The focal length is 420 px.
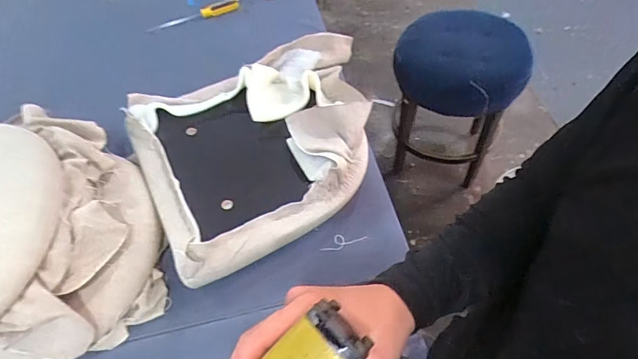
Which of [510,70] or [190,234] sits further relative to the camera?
[510,70]

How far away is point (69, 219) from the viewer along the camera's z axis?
70.3cm

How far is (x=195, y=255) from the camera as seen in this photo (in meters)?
0.722

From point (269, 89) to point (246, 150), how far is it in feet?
0.497

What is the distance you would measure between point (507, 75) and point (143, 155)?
1.093 m

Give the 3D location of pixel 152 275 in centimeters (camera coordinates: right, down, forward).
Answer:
(-31.7, 18.2, 80.0)

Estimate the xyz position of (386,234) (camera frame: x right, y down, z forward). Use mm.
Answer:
(136, 110, 842)

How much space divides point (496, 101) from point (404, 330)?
1154 millimetres

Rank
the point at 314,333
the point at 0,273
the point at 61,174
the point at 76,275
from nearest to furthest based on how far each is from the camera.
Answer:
the point at 314,333, the point at 0,273, the point at 76,275, the point at 61,174

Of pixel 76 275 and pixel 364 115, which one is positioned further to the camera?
pixel 364 115

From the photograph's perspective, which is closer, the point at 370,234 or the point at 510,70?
the point at 370,234

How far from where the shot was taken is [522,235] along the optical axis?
0.341m

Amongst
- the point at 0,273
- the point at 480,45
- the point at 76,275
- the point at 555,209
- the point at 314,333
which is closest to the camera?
the point at 314,333

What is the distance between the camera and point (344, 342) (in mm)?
237

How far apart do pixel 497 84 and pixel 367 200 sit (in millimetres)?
731

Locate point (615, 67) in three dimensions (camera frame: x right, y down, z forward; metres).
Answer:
(1.380, -0.522, 1.960)

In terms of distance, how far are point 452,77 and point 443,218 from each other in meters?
0.571

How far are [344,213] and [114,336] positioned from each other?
470 millimetres

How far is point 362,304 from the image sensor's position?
0.327 metres

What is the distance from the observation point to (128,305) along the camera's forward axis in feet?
2.460

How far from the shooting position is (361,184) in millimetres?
843

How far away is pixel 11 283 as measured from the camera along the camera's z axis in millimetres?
625

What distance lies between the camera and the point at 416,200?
5.642ft
